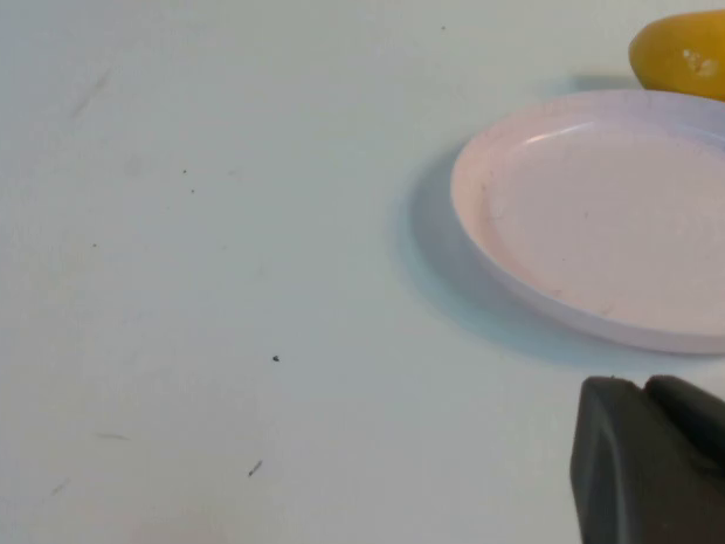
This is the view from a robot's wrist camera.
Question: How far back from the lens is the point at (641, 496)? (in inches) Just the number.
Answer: 3.0

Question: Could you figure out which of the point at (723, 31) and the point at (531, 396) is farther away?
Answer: point at (723, 31)

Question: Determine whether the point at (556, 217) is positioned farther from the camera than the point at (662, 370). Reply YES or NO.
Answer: YES

